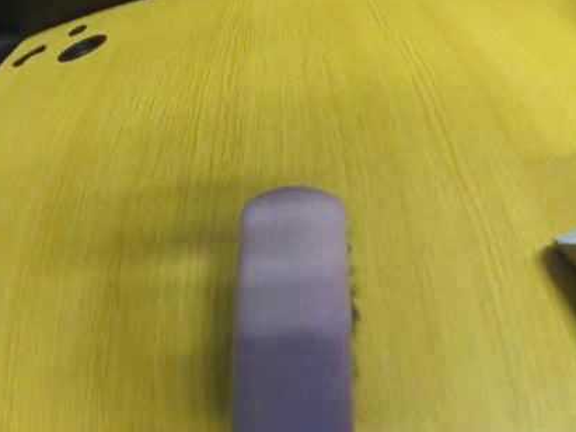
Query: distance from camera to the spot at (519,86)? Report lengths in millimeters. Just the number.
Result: 290
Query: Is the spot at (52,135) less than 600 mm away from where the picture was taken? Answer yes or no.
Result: yes
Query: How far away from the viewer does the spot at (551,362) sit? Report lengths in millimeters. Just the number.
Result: 167
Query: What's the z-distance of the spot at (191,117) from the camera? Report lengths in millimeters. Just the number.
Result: 308
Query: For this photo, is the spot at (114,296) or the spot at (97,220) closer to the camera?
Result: spot at (114,296)
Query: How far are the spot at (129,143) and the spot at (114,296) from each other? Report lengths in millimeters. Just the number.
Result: 135
